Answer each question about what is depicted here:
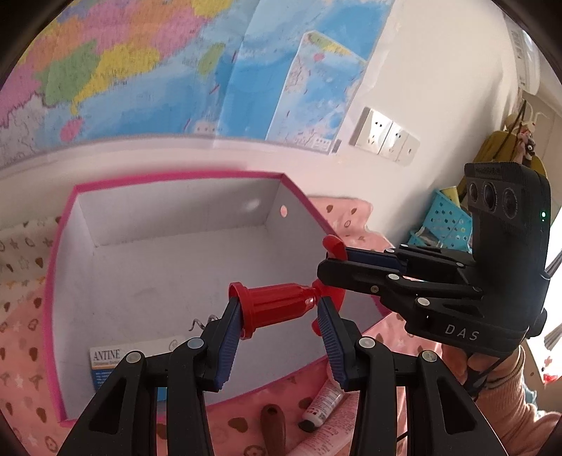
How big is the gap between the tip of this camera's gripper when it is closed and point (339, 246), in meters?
0.051

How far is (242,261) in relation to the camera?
1.000 ft

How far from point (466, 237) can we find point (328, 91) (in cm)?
74.1

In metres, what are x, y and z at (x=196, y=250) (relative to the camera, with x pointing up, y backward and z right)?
(-0.005, -0.290, -0.121)

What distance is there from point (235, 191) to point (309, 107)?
170mm

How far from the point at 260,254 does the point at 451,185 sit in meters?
0.994

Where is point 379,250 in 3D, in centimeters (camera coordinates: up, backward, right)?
(-0.8, -45.4, 22.0)

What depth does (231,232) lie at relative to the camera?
33.6 cm

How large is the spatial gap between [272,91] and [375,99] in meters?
0.205

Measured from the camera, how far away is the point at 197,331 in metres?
0.213

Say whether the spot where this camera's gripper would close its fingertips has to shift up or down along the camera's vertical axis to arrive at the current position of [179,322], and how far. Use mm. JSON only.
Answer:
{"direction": "down", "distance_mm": 50}

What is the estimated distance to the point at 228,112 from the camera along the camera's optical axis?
23.2cm

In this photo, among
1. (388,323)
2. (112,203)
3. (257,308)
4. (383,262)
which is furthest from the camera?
(388,323)

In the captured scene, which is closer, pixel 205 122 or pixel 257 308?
pixel 257 308

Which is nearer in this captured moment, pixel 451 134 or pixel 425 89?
pixel 425 89

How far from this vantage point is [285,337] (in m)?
0.246

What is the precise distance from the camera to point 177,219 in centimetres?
27.4

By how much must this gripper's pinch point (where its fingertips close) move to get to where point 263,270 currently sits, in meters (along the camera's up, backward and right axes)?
(0.000, -0.175, -0.025)

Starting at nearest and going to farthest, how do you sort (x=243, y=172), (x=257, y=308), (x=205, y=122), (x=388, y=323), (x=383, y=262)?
(x=257, y=308), (x=383, y=262), (x=205, y=122), (x=243, y=172), (x=388, y=323)

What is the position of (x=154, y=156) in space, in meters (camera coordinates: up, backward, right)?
(0.116, -0.225, -0.163)

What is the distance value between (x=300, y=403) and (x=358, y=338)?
17.8cm

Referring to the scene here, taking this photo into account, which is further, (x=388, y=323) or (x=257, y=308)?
(x=388, y=323)

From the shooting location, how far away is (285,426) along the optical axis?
0.524 ft

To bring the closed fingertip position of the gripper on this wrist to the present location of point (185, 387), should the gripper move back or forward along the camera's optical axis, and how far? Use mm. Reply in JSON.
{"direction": "back", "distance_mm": 78}

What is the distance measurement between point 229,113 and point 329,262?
0.750 ft

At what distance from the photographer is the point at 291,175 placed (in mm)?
360

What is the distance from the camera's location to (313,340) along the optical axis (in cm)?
25.6
